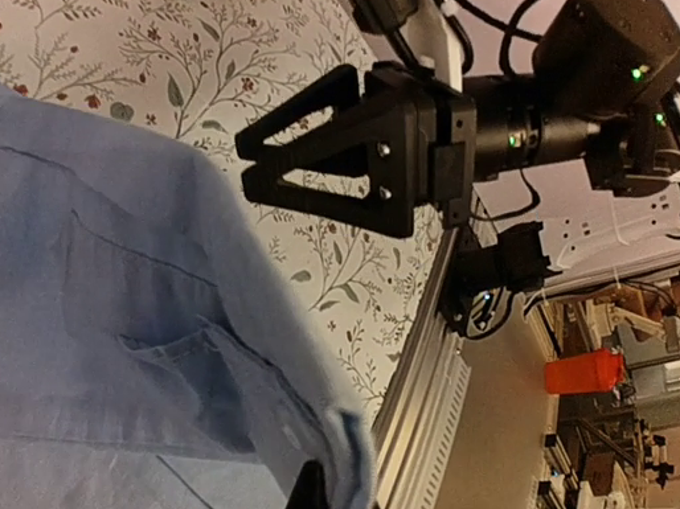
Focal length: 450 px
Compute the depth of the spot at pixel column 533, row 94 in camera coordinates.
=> Roughly 21.8 centimeters.
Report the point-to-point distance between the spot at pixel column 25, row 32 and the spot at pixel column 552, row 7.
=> Roughly 64.6 centimeters.
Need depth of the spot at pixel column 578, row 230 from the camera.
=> Roughly 50.1 centimeters.
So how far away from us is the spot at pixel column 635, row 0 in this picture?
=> Roughly 15.9 centimeters.
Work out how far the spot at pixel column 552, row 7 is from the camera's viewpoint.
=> Roughly 54.1 centimeters.
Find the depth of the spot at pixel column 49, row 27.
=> Roughly 25.5 centimeters.
